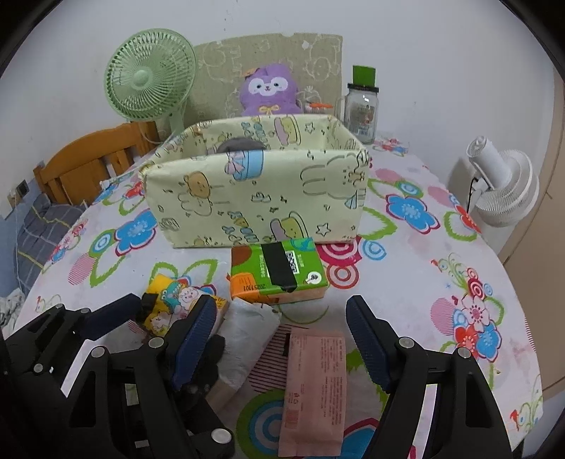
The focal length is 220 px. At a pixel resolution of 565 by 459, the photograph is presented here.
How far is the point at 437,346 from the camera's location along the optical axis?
0.414ft

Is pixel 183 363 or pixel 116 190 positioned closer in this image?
pixel 183 363

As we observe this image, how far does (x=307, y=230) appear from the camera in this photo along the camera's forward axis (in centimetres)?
19.5

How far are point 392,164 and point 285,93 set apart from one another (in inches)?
11.01

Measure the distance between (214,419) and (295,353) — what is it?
7.6cm

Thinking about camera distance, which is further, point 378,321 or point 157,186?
point 157,186

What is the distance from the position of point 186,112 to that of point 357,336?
686 millimetres

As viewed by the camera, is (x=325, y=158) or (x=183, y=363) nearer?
(x=183, y=363)

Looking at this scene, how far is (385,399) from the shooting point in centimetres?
10.6

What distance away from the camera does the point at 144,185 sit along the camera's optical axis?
15.4cm

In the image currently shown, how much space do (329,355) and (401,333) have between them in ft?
0.21

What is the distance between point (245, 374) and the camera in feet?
0.41

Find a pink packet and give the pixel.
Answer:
(316, 388)

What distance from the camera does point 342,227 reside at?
7.55 inches

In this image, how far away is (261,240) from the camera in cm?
20.5

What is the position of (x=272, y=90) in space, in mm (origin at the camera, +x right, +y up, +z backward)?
(-19, 339, -402)

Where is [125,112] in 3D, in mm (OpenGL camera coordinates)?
(-337, 281, -318)

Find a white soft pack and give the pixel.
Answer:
(247, 332)

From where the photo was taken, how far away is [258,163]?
148mm
